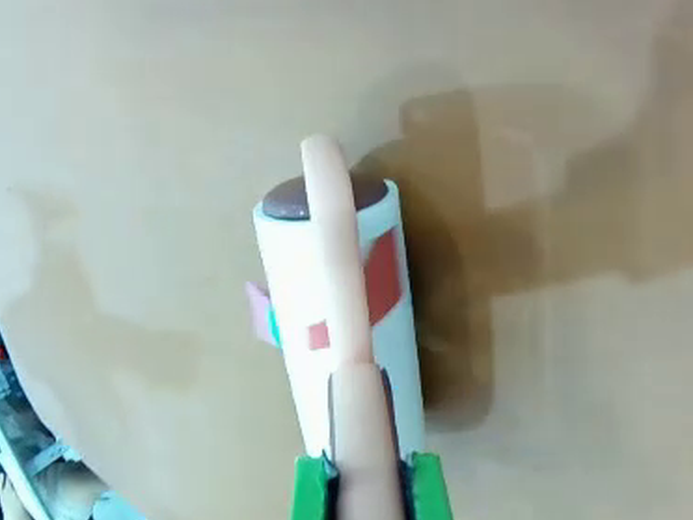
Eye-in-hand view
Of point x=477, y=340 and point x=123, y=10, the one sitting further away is point x=123, y=10.
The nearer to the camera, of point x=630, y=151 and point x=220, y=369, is point x=630, y=151.
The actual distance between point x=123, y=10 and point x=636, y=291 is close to 26cm.
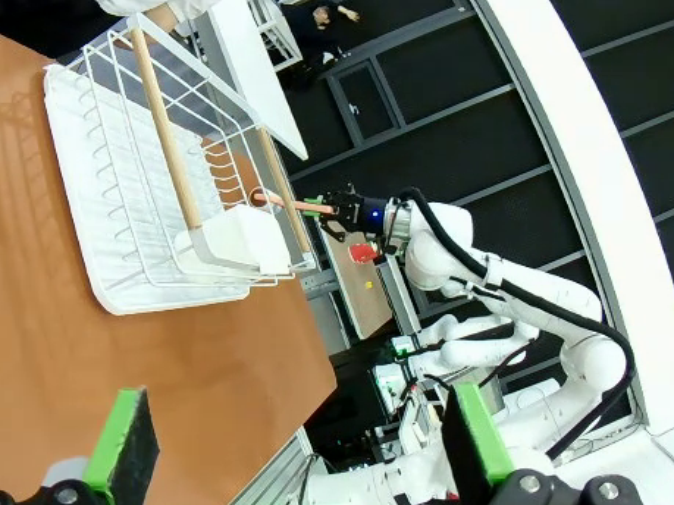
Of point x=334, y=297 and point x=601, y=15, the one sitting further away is point x=601, y=15.
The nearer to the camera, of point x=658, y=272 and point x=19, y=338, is point x=19, y=338.
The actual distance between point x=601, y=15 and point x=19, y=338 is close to 393cm.
